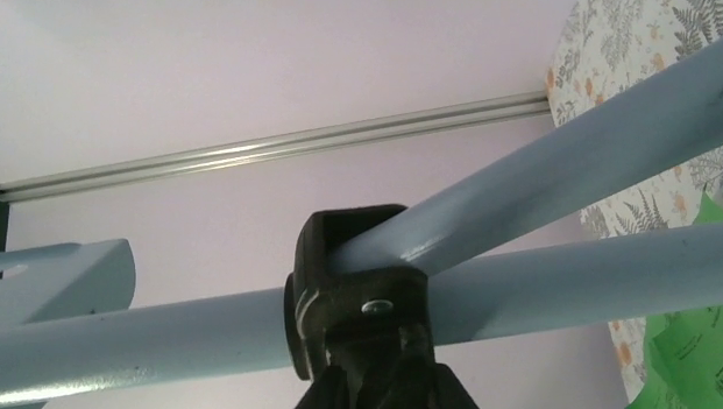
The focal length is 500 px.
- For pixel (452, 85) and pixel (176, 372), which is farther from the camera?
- Pixel (452, 85)
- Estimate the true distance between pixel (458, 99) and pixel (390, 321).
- 0.761 meters
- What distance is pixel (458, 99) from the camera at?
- 0.808 meters
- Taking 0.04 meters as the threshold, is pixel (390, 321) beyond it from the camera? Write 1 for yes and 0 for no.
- 1
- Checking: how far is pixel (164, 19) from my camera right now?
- 0.566 meters
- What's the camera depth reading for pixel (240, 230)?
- 0.829 meters
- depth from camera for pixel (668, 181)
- 0.463 meters
